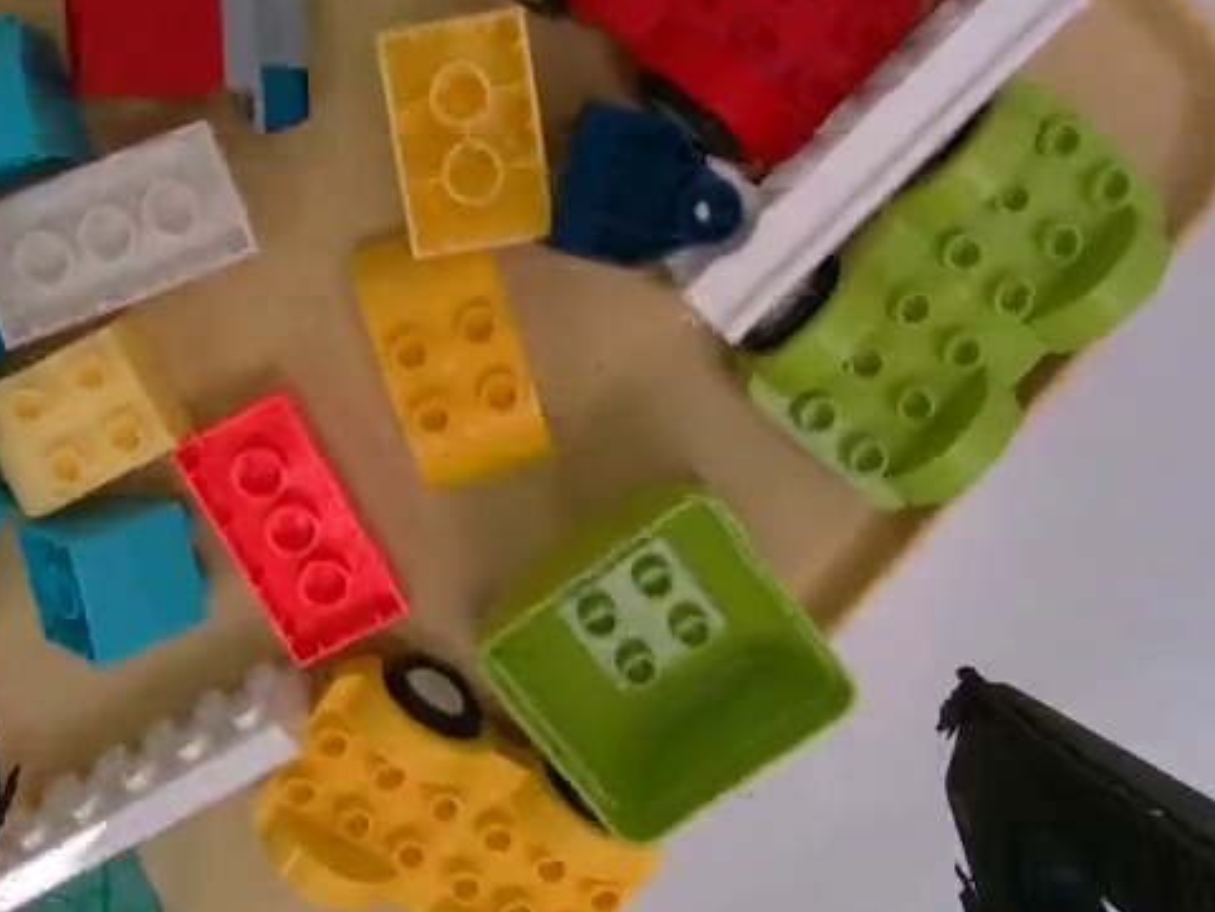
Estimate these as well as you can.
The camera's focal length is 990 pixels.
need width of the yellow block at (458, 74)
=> 3.2 centimetres
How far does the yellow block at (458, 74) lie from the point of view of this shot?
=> 21.1 centimetres
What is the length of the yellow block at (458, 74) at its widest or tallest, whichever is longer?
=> 4.8 centimetres
